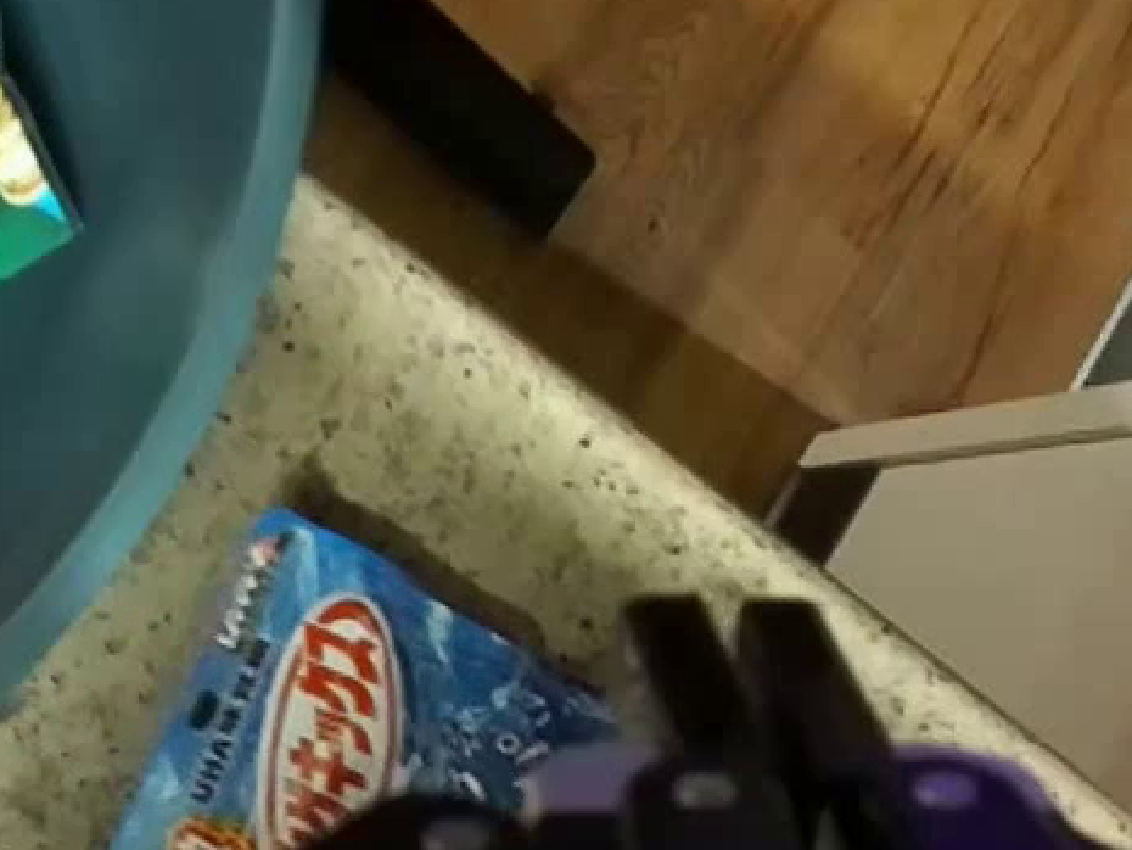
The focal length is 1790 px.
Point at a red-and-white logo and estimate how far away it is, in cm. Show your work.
Position in the image: (329, 739)
Edge pixels: (268, 720), (398, 736)
Span in the image = sqrt((398 - 268)^2 + (736 - 720)^2) = 131 px
Physical span: about 2.7 cm
Depth = focal length * physical span / span in the image = 1790 * 2.7 / 131 = 36.9 cm
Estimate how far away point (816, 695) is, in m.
0.152
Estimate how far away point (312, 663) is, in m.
0.367
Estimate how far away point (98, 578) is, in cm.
25.5
